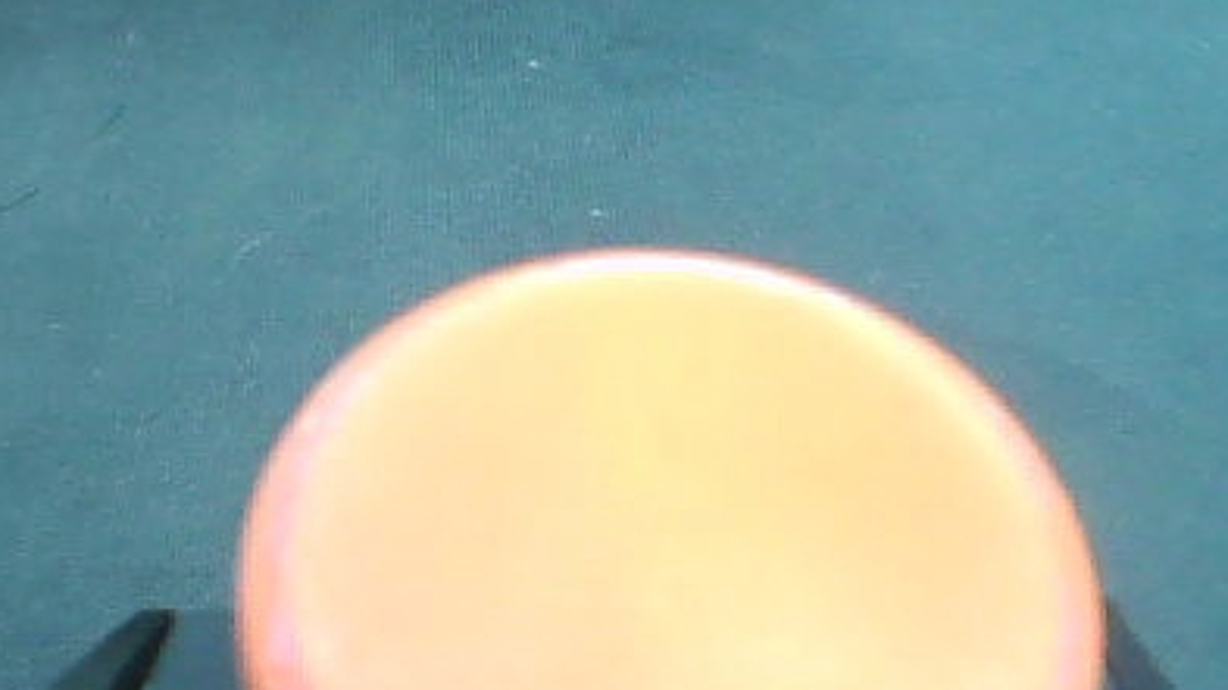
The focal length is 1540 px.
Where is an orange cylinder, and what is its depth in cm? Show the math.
Pixel: (673, 601)
Endpoints: (245, 666), (1098, 666)
Apparent size = 1098 - 245 = 853 px
True size ≈ 4.5 cm
Depth = focal length * true size / apparent size = 1540 * 4.5 / 853 = 8.1 cm
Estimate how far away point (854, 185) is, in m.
0.688
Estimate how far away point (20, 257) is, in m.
0.637
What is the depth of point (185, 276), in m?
0.630
